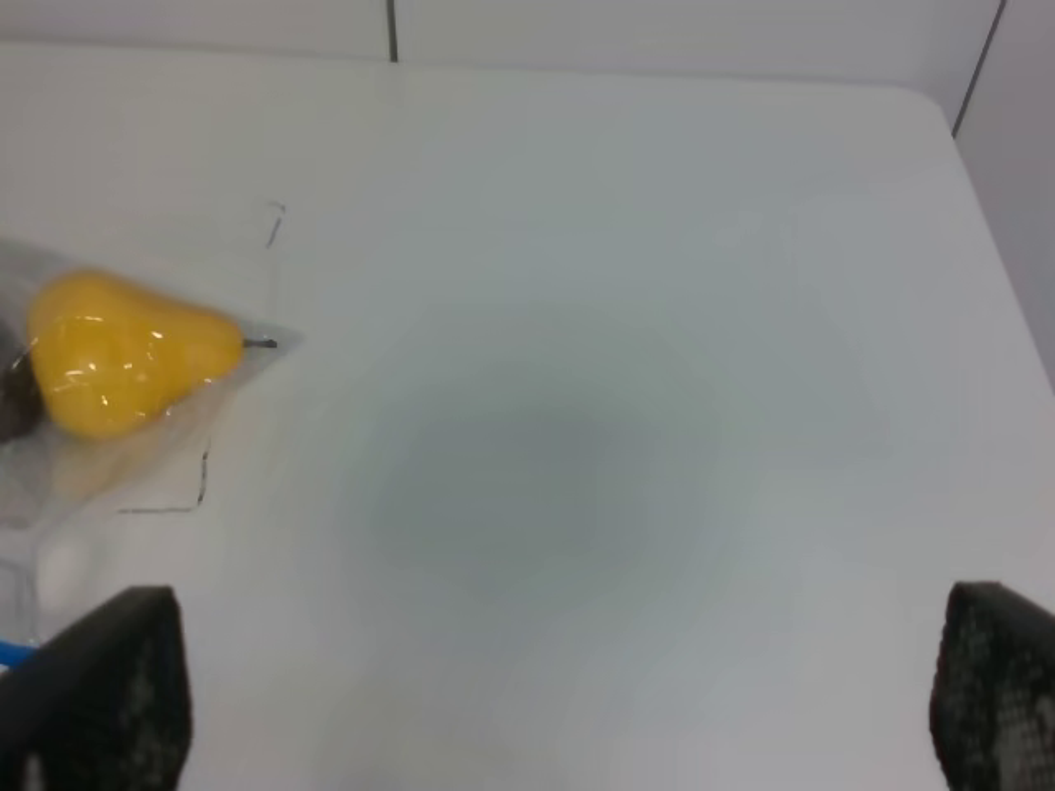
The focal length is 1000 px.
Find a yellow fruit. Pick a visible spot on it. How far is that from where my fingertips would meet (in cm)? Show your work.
Where the fingertips would meet: pixel (551, 646), depth ≈ 12.0 cm
Yellow fruit: pixel (119, 350), depth ≈ 44.7 cm
Forward = object depth - fingertip depth = 44.7 - 12.0 = 32.7 cm
Right of the fingertips ≈ -18.4 cm
Down from the fingertips ≈ -5.1 cm
Straight-line distance = √(forward² + right² + down²) = √(32.7² + (-18.4)² + (-5.1)²) = 37.9 cm
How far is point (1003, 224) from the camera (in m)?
0.734
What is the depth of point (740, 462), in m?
0.471
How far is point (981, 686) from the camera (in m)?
0.117
